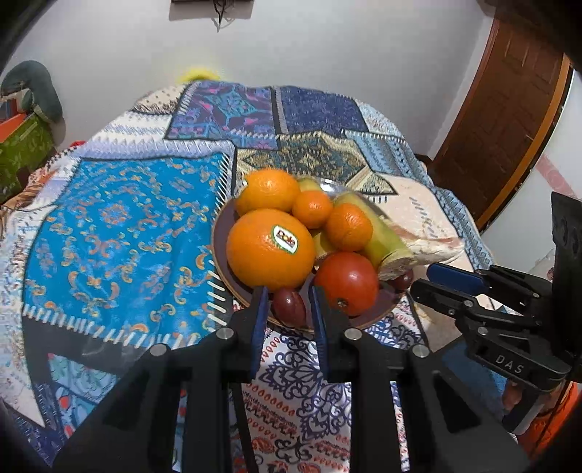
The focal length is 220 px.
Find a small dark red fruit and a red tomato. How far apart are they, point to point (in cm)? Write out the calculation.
Small dark red fruit: pixel (289, 307), depth ~ 13.9 cm
Red tomato: pixel (345, 282), depth ~ 14.6 cm
Difference across the image ~ 4.1 cm
Depth difference = 14.6 - 13.9 = 0.7 cm
Straight-line distance = sqrt(difference across the image**2 + depth difference**2) = sqrt(4.1**2 + 0.7**2) = 4.2 cm
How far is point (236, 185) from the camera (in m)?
0.275
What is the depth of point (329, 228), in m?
0.166
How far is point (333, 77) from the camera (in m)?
1.094
